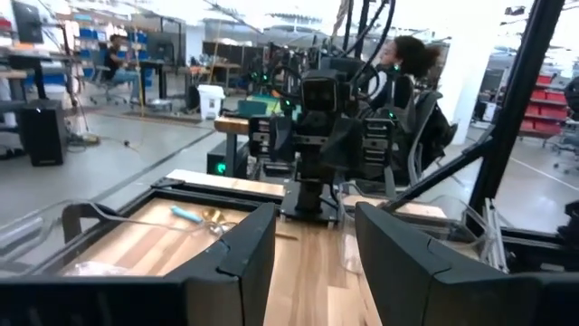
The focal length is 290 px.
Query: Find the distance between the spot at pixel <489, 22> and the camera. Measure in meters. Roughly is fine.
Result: It's 4.32 meters away.
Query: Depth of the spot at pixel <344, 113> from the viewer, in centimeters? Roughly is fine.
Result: Depth: 38 centimeters.
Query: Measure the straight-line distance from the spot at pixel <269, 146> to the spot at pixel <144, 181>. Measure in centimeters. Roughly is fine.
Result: Somewhere around 275 centimeters.
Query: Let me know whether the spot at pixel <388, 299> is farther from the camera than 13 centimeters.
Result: no
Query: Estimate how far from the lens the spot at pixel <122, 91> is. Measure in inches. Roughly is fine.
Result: Approximately 211 inches.
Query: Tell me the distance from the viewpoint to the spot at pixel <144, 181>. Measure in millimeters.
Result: Roughly 2761 millimeters.
